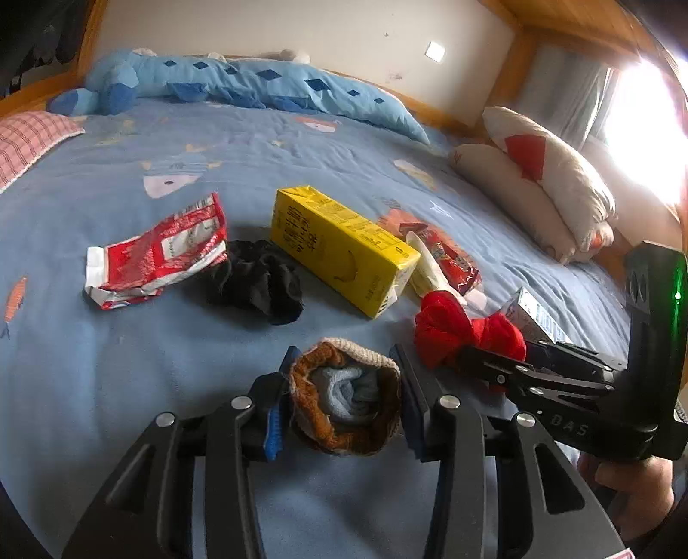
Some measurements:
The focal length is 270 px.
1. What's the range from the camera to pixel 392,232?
About 30.3 cm.
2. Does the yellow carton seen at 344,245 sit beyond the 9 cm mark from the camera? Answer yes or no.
Yes.
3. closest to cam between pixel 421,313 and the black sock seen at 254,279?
The black sock seen at 254,279.
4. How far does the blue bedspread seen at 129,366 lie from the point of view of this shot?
About 10.7 cm.
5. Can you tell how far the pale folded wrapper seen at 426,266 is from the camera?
About 23.0 cm.
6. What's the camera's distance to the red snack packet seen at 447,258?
About 26.2 cm.
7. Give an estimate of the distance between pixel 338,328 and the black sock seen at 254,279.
About 6.5 cm.
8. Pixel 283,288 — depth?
About 14.3 cm.
